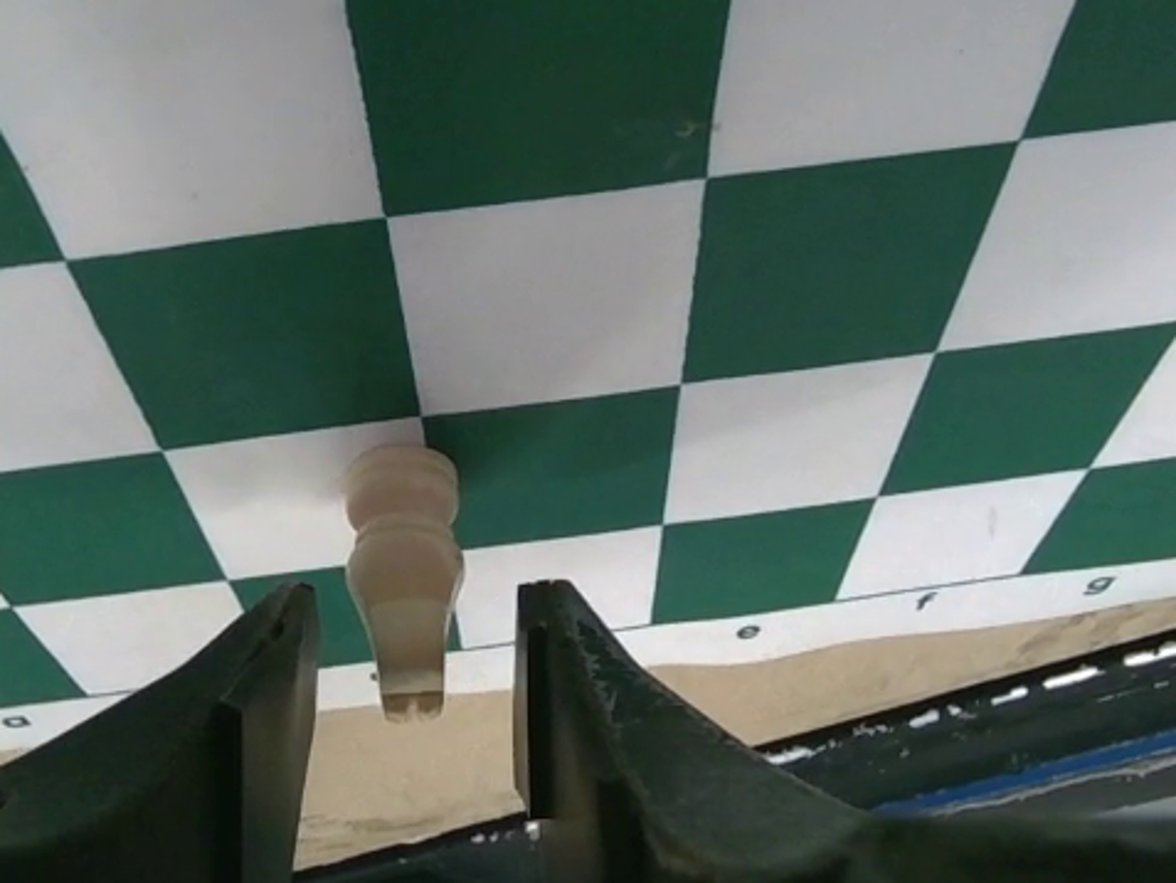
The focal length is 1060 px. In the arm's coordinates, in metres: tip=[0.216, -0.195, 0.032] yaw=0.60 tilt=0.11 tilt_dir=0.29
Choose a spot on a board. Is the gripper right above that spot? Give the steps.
Board: at (866, 186)
Spot straight below the gripper: (431, 603)
Error right in the image ≈ 0.054 m
Error up in the image ≈ 0.054 m
Image right, in the arm's axes = (cos(yaw), sin(yaw)) = (cos(0.60), sin(0.60)) = (0.825, 0.565)
Image up, in the arm's axes = (-sin(yaw), cos(yaw)) = (-0.565, 0.825)
Move = error right × image right + error up × image up = 0.054 × (0.825, 0.565) + 0.054 × (-0.565, 0.825) = (0.014, 0.075) m
Goal = tip + move = (0.216, -0.195) + (0.014, 0.075) = (0.230, -0.120) m
Distance to move = √(0.014² + 0.075²) = 0.076 m
Lined up (within 0.02 m)? 0.076 ≥ 0.02, so no
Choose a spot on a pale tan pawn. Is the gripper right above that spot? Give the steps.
Pale tan pawn: at (403, 477)
Spot straight below the gripper: (431, 603)
Error right in the image ≈ -0.003 m
Error up in the image ≈ 0.009 m
Image right, in the arm's axes = (cos(yaw), sin(yaw)) = (cos(0.60), sin(0.60)) = (0.825, 0.565)
Image up, in the arm's axes = (-sin(yaw), cos(yaw)) = (-0.565, 0.825)
Move = error right × image right + error up × image up = -0.003 × (0.825, 0.565) + 0.009 × (-0.565, 0.825) = (-0.008, 0.006) m
Goal = tip + move = (0.216, -0.195) + (-0.008, 0.006) = (0.208, -0.189) m
Distance to move = √((-0.008)² + 0.006²) = 0.010 m
Lined up (within 0.02 m)? 0.010 < 0.02, so yes
